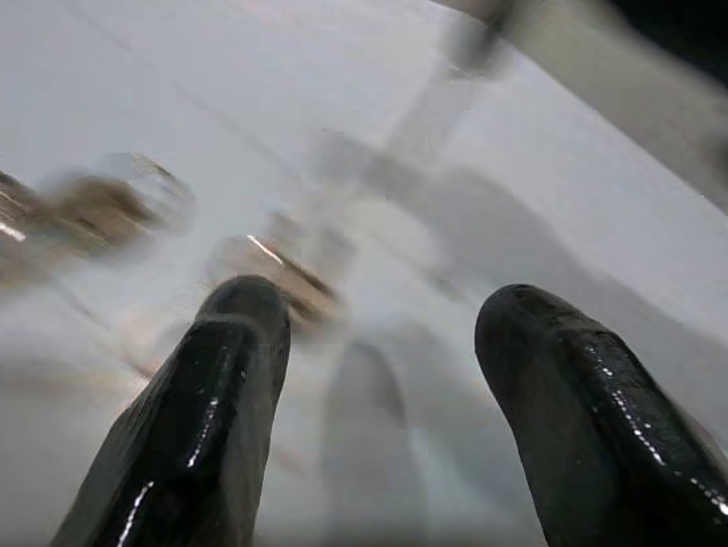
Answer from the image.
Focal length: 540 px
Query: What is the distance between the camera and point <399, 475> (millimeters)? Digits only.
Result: 121
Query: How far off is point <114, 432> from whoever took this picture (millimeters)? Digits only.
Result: 65
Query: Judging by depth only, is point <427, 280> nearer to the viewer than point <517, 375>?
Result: Nope.
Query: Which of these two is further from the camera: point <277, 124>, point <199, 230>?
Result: point <277, 124>
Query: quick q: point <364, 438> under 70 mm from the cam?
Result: Nope.
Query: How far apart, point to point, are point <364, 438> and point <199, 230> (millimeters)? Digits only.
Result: 77
